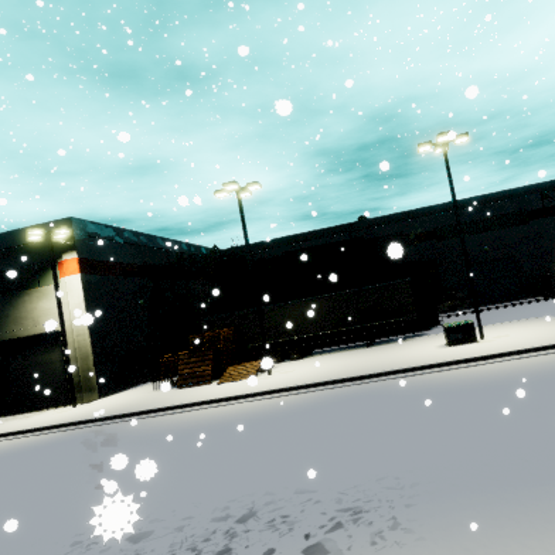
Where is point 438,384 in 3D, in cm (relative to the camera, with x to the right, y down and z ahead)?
(536, 355, 1438)

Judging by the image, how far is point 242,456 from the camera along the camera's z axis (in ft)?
36.7

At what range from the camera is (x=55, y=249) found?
29.3m

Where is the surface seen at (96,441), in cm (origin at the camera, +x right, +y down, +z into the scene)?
(-623, 582, 1702)

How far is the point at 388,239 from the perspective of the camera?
1452 inches

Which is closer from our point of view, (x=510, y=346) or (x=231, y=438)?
(x=231, y=438)

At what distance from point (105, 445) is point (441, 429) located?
1137cm

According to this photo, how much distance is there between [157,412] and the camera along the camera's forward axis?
65.4 ft

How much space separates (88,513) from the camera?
9676 millimetres

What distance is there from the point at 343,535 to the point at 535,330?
700 inches

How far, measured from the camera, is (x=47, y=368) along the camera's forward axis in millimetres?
29532

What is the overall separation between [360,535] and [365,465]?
2643 millimetres

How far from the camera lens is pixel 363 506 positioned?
277 inches

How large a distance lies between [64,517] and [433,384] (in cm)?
1066

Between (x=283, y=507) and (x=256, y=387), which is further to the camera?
(x=256, y=387)

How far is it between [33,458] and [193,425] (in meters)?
5.33

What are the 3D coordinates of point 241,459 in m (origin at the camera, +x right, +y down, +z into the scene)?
(-0.78, 4.35, 10.99)

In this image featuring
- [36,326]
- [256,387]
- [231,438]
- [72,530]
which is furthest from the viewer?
[36,326]

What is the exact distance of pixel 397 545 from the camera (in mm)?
5691

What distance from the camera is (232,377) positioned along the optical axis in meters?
23.8

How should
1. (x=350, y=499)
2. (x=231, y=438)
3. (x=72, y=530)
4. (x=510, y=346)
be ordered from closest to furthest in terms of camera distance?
(x=350, y=499), (x=72, y=530), (x=231, y=438), (x=510, y=346)

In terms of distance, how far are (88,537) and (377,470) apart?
5.22m

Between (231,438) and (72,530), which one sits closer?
(72,530)
